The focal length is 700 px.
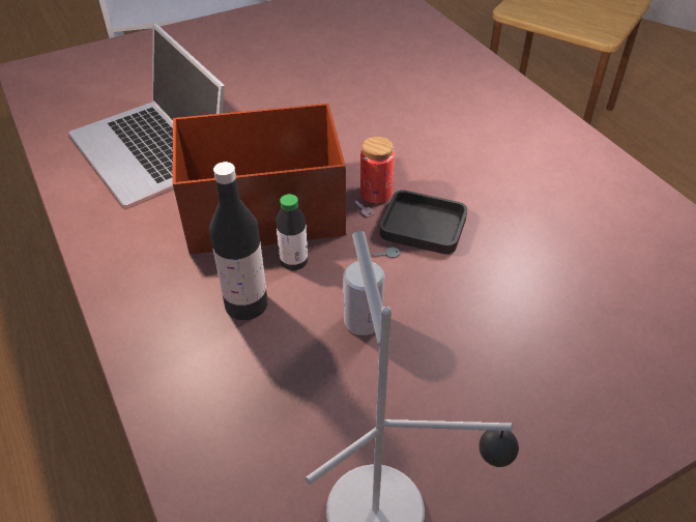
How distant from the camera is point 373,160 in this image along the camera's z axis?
1.347m

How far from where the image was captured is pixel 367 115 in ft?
5.395

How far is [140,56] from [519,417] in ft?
4.418

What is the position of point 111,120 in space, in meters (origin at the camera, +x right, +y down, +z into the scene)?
(-0.540, -0.320, 1.611)

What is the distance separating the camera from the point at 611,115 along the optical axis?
2.754m

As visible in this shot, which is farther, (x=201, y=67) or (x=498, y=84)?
(x=498, y=84)

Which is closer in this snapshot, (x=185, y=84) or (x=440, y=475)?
(x=440, y=475)

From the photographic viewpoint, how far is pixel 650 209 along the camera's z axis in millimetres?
1411

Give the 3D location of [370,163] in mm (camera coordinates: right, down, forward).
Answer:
(43, -188, 1349)

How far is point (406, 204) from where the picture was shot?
4.658 feet

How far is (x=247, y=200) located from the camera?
1258 mm

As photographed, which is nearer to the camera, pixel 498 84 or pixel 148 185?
pixel 148 185

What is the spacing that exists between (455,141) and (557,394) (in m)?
0.674

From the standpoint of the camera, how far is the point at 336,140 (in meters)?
1.292

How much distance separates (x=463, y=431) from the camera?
3.485 feet

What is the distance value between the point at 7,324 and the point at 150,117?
0.840 meters

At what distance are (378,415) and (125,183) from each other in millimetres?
893
